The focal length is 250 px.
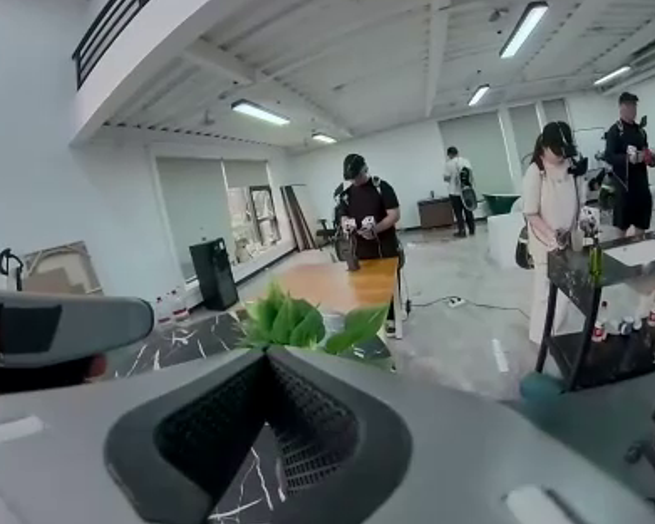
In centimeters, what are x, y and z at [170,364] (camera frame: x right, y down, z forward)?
(-44.9, 32.0, 64.1)

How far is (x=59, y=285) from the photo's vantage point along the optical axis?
1.696 meters

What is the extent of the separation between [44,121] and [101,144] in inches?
30.75

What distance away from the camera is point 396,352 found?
7.482 feet

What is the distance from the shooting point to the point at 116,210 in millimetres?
2426

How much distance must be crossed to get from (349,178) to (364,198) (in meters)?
0.216

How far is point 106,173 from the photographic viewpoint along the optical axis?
226.6 cm

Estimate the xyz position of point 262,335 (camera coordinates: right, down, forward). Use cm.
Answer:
(-9.4, 11.2, 36.8)

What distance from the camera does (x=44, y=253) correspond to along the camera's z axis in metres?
1.588

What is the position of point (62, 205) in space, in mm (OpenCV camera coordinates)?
(-2845, -542, 1777)

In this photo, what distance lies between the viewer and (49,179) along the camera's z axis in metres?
1.602

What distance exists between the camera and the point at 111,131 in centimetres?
222.9

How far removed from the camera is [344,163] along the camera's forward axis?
2.057 meters

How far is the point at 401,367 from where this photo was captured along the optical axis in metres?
2.082
